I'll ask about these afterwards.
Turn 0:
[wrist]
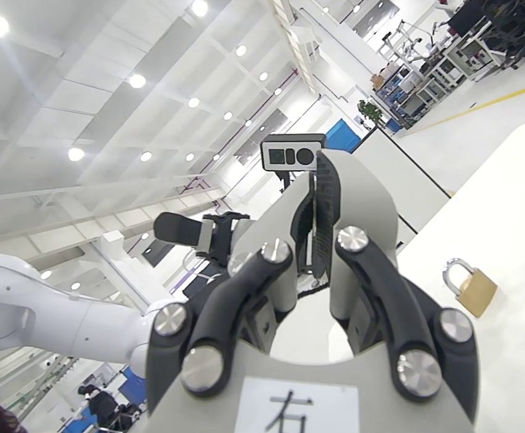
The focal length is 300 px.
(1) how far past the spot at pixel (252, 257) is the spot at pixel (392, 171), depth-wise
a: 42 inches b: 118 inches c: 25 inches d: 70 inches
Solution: d
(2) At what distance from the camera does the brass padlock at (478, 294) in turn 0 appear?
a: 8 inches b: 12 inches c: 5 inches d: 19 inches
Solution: b
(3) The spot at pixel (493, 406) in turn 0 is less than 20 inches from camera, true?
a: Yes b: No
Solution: a
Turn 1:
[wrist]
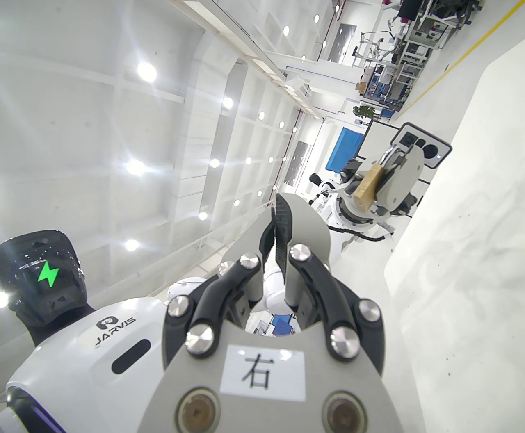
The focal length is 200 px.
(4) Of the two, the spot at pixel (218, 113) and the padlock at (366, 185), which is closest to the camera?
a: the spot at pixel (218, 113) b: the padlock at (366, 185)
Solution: b
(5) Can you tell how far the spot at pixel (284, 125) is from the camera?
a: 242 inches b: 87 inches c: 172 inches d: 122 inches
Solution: a
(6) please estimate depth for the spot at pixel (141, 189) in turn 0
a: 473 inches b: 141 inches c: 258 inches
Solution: c
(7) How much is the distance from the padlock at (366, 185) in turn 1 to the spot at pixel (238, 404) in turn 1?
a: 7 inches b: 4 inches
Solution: a
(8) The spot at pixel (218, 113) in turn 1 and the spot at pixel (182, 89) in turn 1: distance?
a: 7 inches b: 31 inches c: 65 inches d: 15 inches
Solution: b
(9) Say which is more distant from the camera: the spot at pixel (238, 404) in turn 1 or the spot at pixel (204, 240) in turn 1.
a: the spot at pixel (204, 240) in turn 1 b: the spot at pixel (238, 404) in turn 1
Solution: a
